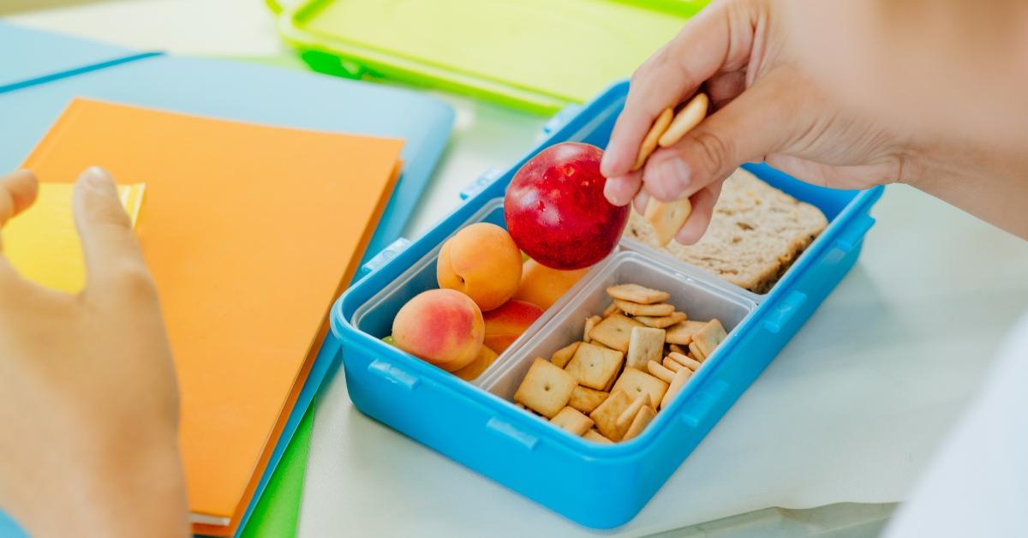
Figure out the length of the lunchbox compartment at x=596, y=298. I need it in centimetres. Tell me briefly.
I'd guess 12.2 cm.
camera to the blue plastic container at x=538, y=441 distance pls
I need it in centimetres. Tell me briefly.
It's roughly 55.7 cm from the lens.
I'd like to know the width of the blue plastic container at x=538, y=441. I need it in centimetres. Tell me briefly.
I'd estimate 16.5 cm.
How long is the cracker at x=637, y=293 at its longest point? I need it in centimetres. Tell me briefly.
3.0 cm end to end.
